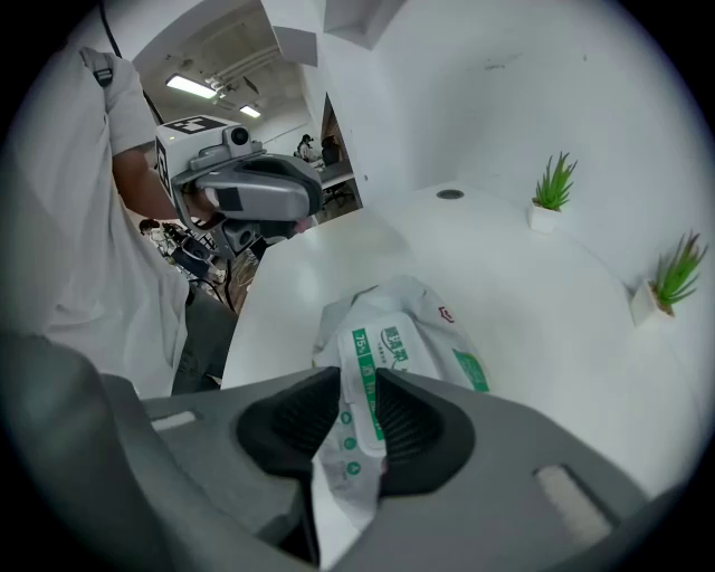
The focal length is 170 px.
> Verify: the spot at pixel (429, 276) has smaller depth from the camera than the spot at pixel (304, 263).
yes
> How far into the scene is the pack, counting from the camera (cm)? If something is missing from the image, reply "null".
13.1 centimetres
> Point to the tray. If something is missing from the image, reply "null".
null
> Compute the depth of the spot at pixel (467, 276) in camera coordinates. Measure in cm.
19.7 centimetres
